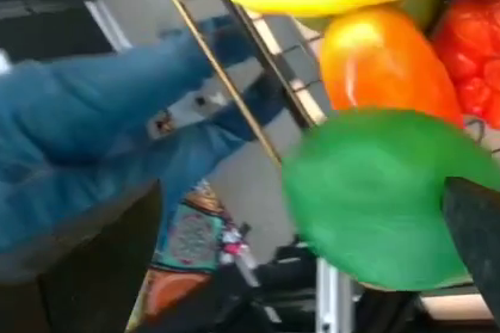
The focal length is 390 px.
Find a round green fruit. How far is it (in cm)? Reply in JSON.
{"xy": [382, 196], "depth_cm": 11.9}
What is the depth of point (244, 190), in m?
1.944
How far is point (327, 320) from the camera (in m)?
0.288
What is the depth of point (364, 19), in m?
0.158
